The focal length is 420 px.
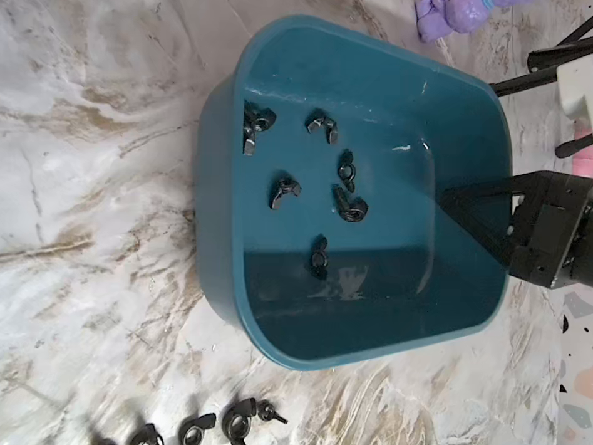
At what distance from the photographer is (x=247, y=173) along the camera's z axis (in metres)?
0.270

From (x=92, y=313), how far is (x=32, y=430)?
6.0cm

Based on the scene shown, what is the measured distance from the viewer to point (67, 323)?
20.4 cm

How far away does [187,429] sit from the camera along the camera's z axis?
24.5 cm

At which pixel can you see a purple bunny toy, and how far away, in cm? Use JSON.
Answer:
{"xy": [472, 1], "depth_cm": 35.7}

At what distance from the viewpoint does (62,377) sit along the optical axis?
20.2 centimetres

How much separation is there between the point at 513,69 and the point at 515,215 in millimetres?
293

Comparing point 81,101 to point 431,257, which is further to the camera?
point 431,257

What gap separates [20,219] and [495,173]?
0.319m

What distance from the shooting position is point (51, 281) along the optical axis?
0.199 meters

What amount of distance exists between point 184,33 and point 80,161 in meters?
0.095

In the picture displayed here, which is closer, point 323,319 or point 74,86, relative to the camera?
point 74,86

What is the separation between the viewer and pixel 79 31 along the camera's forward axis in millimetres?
209

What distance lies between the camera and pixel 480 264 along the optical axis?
34.2cm

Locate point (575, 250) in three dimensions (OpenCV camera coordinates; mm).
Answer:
(169, 17, 279)

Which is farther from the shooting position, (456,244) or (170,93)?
(456,244)

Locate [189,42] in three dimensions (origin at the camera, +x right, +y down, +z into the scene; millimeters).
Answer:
(-65, -99, 249)

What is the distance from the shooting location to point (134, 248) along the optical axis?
22.8 centimetres
